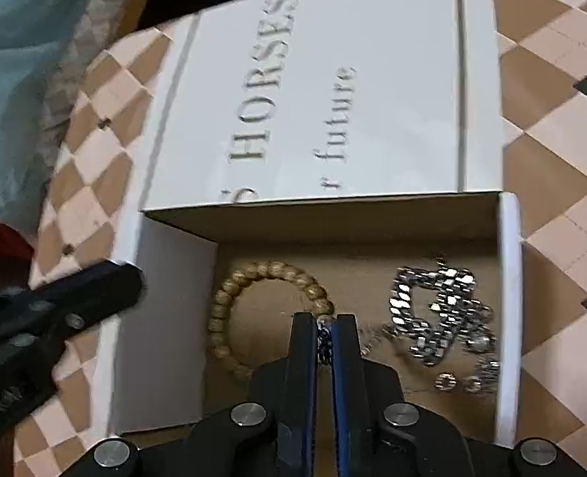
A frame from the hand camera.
How far does the open white cardboard box at pixel (508, 272) lie from the point of view of this shot? (in mm) Format: JSON
=> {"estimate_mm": 136}
Estimate the distance that separates the spot at pixel (46, 264) and the open white cardboard box at pixel (508, 272). (in mm) Format: JSON
=> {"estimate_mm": 383}
Which lies at the greater depth: the spot at pixel (366, 202) or the spot at pixel (380, 231)? Format: JSON
=> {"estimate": "spot at pixel (380, 231)"}
Which sits closer to the camera, the spot at pixel (107, 305) or the spot at pixel (46, 264), in this frame? Format: JSON
=> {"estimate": "spot at pixel (107, 305)"}
